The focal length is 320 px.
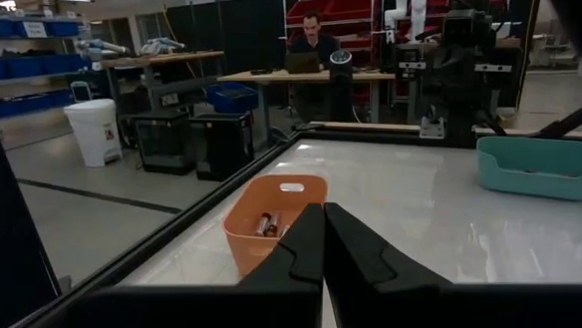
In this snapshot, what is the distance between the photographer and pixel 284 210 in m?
0.475

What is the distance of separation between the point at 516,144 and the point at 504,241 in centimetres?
23.3

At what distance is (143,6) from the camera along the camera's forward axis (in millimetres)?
4624

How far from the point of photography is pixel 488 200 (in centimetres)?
46.9

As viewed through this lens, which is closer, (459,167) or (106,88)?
(459,167)

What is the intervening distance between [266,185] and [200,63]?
4.086 meters

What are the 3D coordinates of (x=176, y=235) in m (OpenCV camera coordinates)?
(-0.155, 0.097, 0.438)

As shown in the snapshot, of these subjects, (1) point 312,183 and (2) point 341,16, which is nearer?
(1) point 312,183

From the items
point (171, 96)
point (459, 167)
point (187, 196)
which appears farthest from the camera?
point (171, 96)

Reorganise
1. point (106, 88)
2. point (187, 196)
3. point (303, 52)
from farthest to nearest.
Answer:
point (106, 88)
point (303, 52)
point (187, 196)

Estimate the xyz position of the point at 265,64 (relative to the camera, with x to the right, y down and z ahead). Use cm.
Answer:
(-33.0, -129.0, 417.3)

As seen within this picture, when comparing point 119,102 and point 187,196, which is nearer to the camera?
point 187,196

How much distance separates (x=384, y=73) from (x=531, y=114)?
161.5 cm

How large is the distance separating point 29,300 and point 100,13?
15.131 ft

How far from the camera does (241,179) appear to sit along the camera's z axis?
23.08 inches

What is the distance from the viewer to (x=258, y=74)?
11.169 ft

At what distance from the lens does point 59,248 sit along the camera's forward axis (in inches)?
75.85

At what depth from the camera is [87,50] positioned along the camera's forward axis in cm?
359.1

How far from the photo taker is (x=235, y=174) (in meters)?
0.593

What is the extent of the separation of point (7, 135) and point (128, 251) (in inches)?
196.26

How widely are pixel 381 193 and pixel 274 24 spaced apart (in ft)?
13.267

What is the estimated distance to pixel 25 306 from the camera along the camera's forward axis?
1256 millimetres

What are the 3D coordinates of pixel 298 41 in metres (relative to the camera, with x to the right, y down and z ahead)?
(0.079, -1.321, 3.468)
